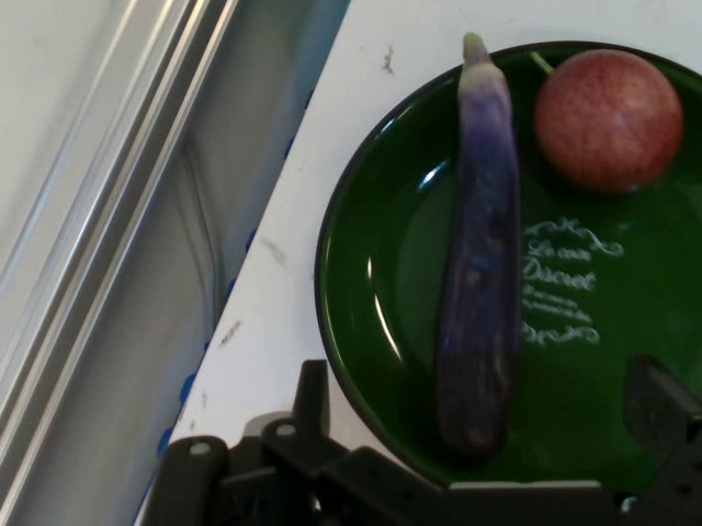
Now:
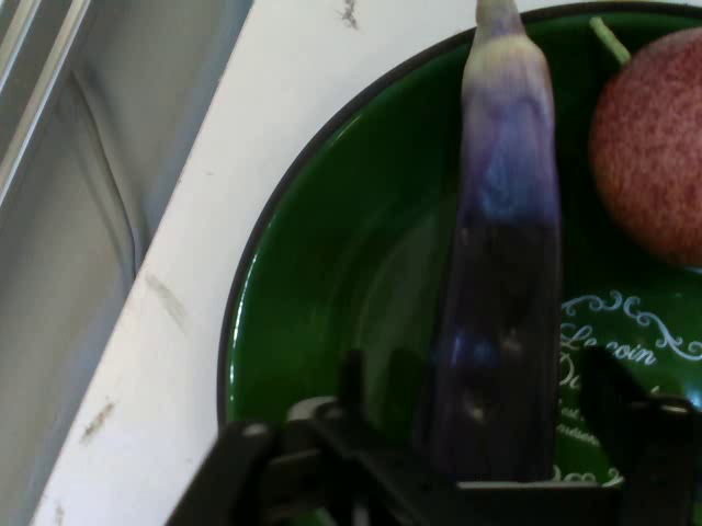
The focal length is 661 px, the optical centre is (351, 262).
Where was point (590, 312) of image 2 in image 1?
[548, 232]
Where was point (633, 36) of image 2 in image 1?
[555, 60]
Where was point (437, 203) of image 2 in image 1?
[448, 174]
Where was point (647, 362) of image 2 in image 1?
[586, 258]
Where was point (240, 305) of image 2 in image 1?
[329, 237]
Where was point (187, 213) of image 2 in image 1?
[285, 196]
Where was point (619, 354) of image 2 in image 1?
[567, 255]
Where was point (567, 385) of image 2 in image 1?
[537, 278]
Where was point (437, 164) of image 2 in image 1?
[447, 149]
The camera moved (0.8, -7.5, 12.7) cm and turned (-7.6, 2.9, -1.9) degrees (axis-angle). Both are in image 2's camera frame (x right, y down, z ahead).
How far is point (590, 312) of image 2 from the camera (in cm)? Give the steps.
Same point in image 1: (548, 232)
Lens distortion: small
Without the rotation = (548, 232) rotated by (7.6, -2.9, 1.9) degrees = (517, 150)
Disparity in y = 150 - 312 = -162 px
Pixels from centre = 150 - 262 = -112 px
Depth = (focal length × move down - pixels from centre × move ahead) / disparity = (661 × (-7.5) - (-112) × 12.7) / (-162) = (-4957.5 - (-1422.4)) / (-162) = -3535.1 / (-162) = 21.8 cm
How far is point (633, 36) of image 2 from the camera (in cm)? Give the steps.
Same point in image 1: (555, 60)
Lens distortion: small
Without the rotation = (555, 60) rotated by (7.6, -2.9, 1.9) degrees = (536, -30)
Disparity in x = 536 - 633 = -97 px
Pixels from centre = 536 - 351 = 185 px
Depth = (focal length × move right - pixels from centre × move ahead) / disparity = (661 × 0.8 - 185 × 12.7) / (-97) = (528.8 - 2349.5) / (-97) = -1820.7 / (-97) = 18.8 cm
